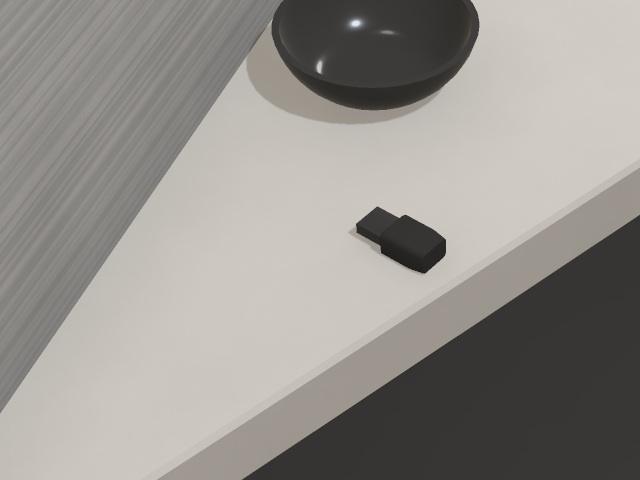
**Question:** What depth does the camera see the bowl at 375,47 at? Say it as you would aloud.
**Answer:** Sixty-five centimetres

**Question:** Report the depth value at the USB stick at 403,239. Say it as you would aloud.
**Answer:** Fifty-six centimetres

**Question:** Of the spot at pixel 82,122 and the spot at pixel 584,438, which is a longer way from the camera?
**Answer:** The spot at pixel 584,438

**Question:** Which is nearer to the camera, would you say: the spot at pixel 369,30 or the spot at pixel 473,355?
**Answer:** The spot at pixel 369,30

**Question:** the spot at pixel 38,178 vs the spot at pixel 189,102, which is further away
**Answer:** The spot at pixel 189,102

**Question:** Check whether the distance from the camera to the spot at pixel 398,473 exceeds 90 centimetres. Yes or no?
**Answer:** Yes

